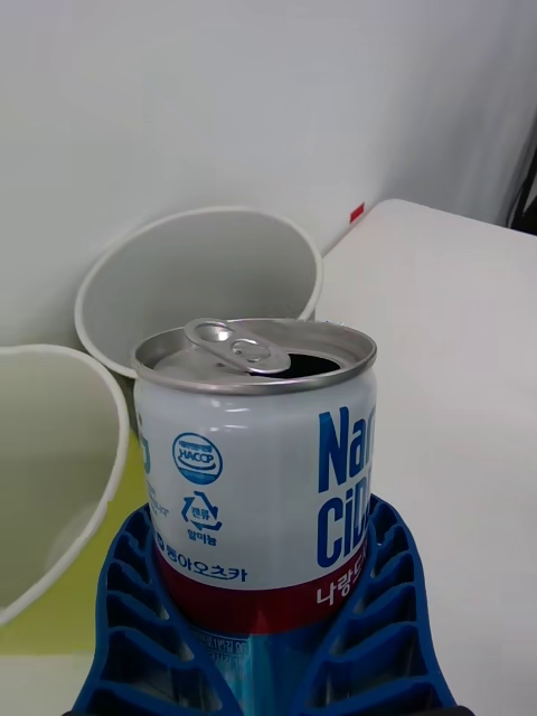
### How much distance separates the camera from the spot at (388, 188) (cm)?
78.7 centimeters

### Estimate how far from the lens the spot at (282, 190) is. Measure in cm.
56.3 centimeters

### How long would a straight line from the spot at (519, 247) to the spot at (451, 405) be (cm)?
31.9 centimeters

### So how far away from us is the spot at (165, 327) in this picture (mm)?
473 millimeters

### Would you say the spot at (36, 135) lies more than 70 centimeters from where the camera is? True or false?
false

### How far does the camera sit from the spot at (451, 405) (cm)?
51.3 centimeters

